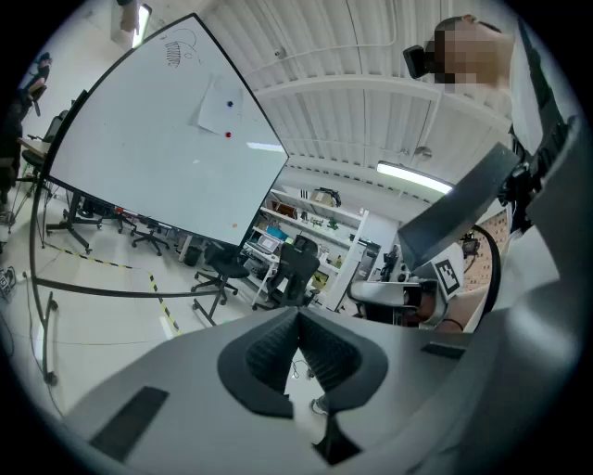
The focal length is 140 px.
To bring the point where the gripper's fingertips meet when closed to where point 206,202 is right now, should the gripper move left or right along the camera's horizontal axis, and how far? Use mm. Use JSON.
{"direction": "left", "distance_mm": 555}

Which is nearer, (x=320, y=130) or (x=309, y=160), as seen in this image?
(x=320, y=130)

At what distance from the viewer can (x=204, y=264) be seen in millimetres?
2348

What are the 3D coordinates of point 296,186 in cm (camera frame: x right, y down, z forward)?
(2.0, -139.5, 369.6)

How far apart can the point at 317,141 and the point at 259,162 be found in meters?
1.975

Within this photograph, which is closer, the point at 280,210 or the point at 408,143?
the point at 408,143

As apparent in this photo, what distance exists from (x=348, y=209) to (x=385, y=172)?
1.490 m

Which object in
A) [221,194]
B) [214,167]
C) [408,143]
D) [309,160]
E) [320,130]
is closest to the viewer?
[214,167]

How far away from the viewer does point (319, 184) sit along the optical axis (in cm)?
324.6

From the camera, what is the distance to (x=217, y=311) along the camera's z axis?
1.476 metres

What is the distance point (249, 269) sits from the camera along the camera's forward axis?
114.22 inches

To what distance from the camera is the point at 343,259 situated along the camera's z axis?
2.281m

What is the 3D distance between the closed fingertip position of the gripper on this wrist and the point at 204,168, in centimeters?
87.0

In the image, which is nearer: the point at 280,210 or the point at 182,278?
the point at 182,278

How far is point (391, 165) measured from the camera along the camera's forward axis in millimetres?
1549

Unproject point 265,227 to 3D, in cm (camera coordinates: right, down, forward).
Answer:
(-67.6, -20.2, 302.4)

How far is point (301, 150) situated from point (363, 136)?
1465 millimetres

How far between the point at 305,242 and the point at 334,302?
7.122 feet

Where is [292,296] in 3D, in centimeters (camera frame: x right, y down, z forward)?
(-4.9, 75.1, 168.4)

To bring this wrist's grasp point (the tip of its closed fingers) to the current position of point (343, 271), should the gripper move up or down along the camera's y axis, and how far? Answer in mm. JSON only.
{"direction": "down", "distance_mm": 472}

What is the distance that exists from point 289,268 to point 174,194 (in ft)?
4.567

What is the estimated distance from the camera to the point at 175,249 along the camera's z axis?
2234 millimetres

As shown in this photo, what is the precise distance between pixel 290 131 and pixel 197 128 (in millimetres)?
2441

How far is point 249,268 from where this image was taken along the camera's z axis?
2925 mm

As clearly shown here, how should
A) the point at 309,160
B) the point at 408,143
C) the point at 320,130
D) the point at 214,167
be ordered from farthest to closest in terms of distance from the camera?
the point at 309,160 → the point at 320,130 → the point at 408,143 → the point at 214,167

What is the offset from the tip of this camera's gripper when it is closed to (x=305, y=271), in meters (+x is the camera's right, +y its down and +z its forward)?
(0.097, 0.345, 1.473)

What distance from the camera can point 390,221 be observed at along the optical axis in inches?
156.44
